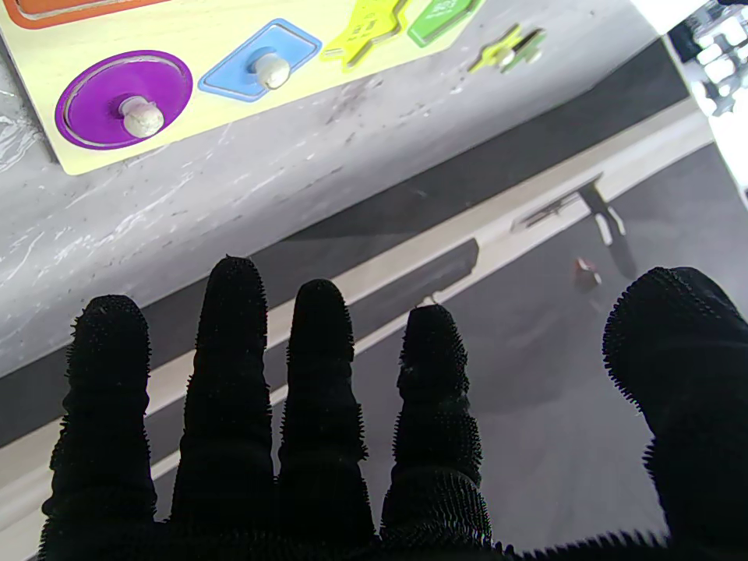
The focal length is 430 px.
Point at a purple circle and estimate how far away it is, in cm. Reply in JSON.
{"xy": [148, 75], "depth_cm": 14.2}
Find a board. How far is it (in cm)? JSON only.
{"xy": [206, 61], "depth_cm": 15.2}
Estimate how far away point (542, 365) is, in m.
0.65
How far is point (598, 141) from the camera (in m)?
0.75
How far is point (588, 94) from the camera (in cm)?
76.4
